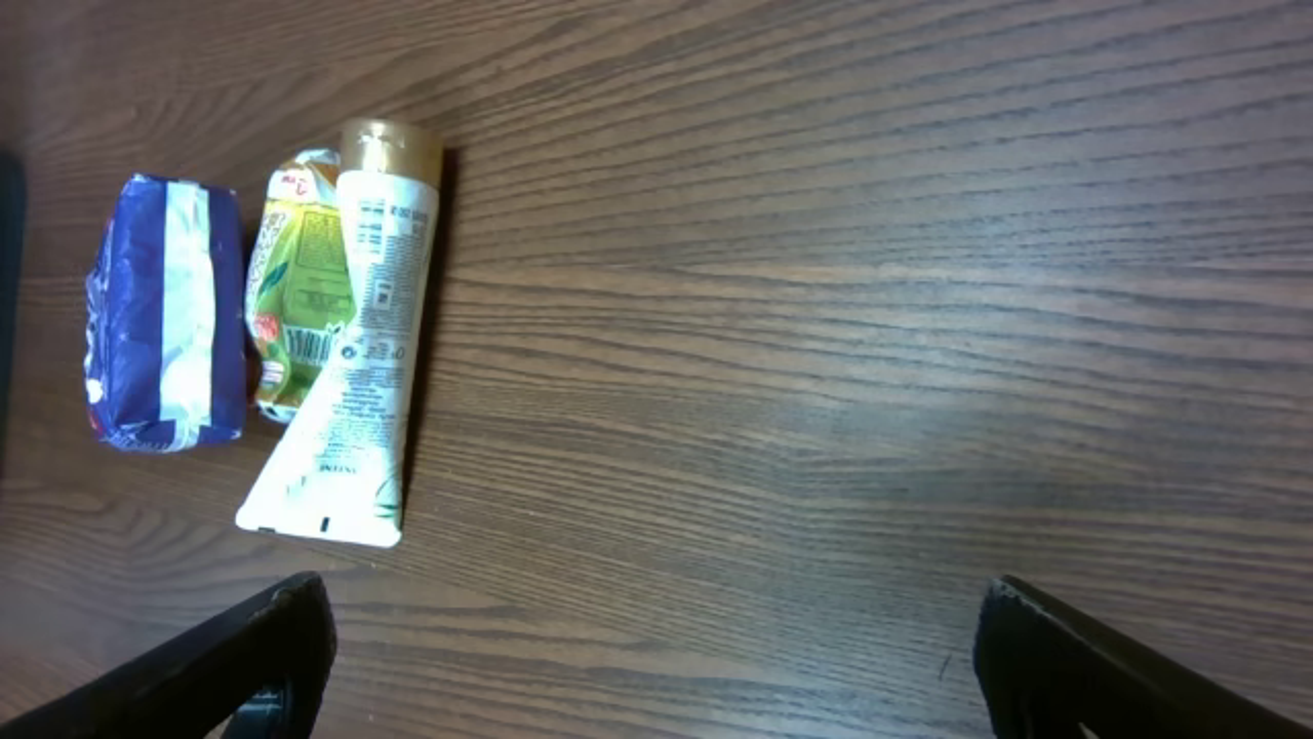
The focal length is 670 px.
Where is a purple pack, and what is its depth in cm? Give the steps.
Location: (167, 349)
Edge pixels: (165, 179), (165, 450)
Size in pixels = 450 − 179 = 271 px
Real size ≈ 13.3 cm
Distance = focal length × real size ÷ size in pixels = 670 × 13.3 ÷ 271 = 32.9 cm
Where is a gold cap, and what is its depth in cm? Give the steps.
Location: (390, 146)
Edge pixels: (340, 141), (441, 159)
Size in pixels = √((441 − 340)² + (159 − 141)²) = 103 px
Real size ≈ 4.7 cm
Distance = focal length × real size ÷ size in pixels = 670 × 4.7 ÷ 103 = 30.6 cm
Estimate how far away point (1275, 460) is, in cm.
20.3
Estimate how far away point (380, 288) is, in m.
0.308
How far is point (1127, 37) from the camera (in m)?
0.221
